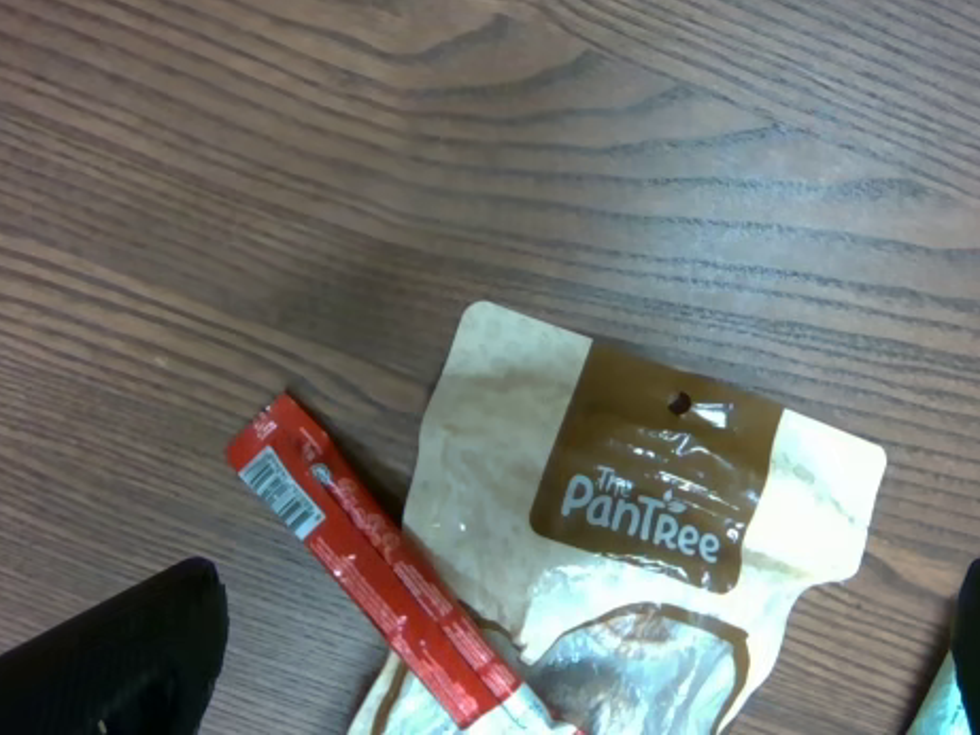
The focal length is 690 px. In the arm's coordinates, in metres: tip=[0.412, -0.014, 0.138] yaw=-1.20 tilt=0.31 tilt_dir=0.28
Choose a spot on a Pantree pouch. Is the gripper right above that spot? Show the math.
Pantree pouch: pixel (634, 504)
Going straight down, the gripper lands at: (563, 401)
Offset right in the picture ≈ 0.023 m
Offset up in the picture ≈ -0.030 m
Picture right, in the arm's axes = (cos(yaw), sin(yaw)) = (cos(-1.20), sin(-1.20)) = (0.362, -0.932)
Picture up, in the arm's axes = (-sin(yaw), cos(yaw)) = (0.932, 0.362)
Move = offset right * picture right + offset up * picture up = 0.023 * (0.362, -0.932) + (-0.030) * (0.932, 0.362) = (-0.020, -0.032) m
Goal = tip + move = (0.412, -0.014) + (-0.020, -0.032) = (0.392, -0.046) m
Distance to move = sqrt((-0.020)^2 + (-0.032)^2) = 0.038 m
Lined up (within 0.02 m)? 0.038 >= 0.02, so no
